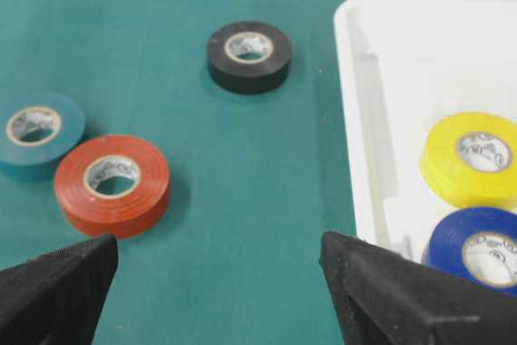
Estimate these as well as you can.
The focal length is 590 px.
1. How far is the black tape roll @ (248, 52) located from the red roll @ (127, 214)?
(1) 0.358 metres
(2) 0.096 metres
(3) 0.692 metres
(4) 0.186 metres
4
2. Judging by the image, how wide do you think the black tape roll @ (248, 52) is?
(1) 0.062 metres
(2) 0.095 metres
1
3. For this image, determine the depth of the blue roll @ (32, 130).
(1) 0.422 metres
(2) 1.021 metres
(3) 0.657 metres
1
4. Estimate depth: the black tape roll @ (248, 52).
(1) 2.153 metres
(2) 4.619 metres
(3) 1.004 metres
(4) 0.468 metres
4
